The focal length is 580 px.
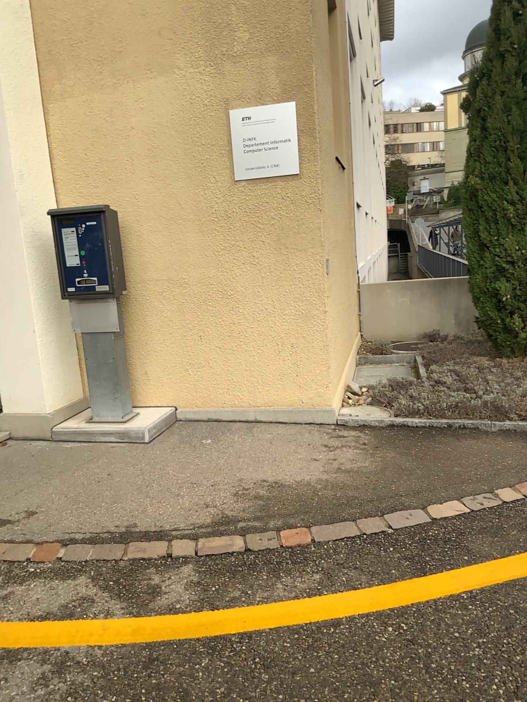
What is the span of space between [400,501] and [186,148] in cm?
301

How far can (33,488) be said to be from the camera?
12.2 feet

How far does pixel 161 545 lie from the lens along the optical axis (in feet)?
9.76

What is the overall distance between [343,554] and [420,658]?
76 cm

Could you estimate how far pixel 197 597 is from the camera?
8.28ft

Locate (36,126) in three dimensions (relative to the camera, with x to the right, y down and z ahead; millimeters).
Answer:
(-1751, -1679, 4508)

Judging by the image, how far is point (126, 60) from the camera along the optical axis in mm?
4477

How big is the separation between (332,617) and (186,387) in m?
2.75

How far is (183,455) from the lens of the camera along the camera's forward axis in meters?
4.17

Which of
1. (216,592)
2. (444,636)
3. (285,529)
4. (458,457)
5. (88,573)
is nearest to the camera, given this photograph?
(444,636)

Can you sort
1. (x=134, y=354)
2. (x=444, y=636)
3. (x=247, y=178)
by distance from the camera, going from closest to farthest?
(x=444, y=636)
(x=247, y=178)
(x=134, y=354)

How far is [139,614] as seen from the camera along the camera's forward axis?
95.5 inches

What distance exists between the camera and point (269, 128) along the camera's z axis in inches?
171

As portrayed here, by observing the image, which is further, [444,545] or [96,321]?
[96,321]

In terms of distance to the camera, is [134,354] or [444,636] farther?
[134,354]

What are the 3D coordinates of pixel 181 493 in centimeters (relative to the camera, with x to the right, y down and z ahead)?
(-49, 91, 353)

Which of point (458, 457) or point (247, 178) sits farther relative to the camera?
point (247, 178)

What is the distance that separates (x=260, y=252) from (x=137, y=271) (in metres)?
1.04

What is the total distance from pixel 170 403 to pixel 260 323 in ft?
3.41

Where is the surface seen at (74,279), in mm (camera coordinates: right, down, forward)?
(-1425, -482, 4418)

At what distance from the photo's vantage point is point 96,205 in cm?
469

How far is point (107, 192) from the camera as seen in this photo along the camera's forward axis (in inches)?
185

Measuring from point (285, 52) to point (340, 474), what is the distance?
3010 millimetres
